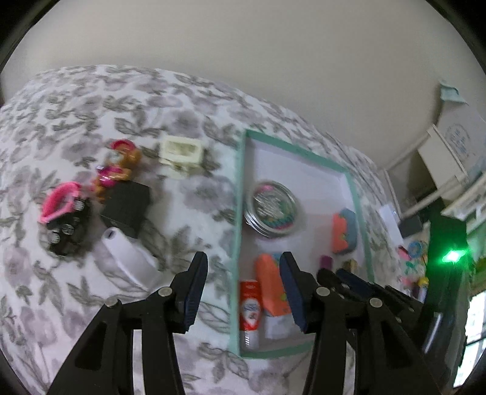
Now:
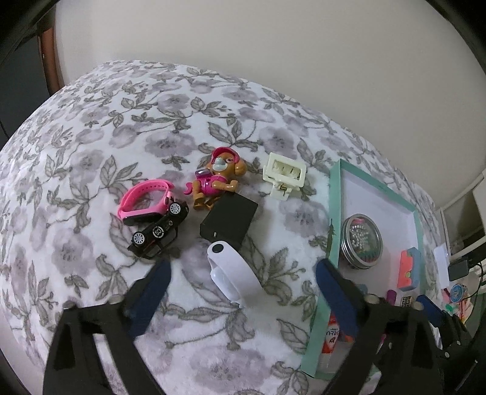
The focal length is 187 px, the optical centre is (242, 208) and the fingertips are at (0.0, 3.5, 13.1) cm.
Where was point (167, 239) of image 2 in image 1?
[77, 235]
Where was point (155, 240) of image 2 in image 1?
[66, 237]
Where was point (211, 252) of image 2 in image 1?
[107, 240]
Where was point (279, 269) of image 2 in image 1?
[182, 248]
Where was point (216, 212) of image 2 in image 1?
[111, 202]
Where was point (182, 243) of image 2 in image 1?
[92, 236]
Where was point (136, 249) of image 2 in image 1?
[53, 248]
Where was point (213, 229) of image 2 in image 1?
[110, 219]
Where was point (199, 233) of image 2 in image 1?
[104, 225]
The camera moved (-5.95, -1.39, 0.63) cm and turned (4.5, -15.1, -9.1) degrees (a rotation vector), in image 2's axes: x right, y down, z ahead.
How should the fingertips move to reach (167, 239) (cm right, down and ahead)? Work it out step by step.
Same point in image 1: (77, 235)
Lens distortion: too large to triangulate
Depth ≈ 15.9 cm
Right of the camera ≈ -6.8 cm
Down from the camera ≈ 2.8 cm
Offset = (right, down, depth) - fingertips = (-6.8, 2.8, 15.9) - (0.0, 3.5, 13.1) = (-6.8, -0.7, 2.8) cm
Would closing now pinch that exact spot? no
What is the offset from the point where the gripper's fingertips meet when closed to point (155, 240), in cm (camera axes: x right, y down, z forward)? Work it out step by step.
Same point in image 1: (66, 237)
Lens distortion: too large to triangulate
Depth ≈ 15.1 cm
Right of the camera ≈ -7.6 cm
Down from the camera ≈ 2.8 cm
Offset = (right, down, depth) - fingertips = (-7.6, 2.8, 15.1) - (0.0, 3.5, 13.1) = (-7.6, -0.7, 2.0) cm
Would closing now pinch that exact spot? no
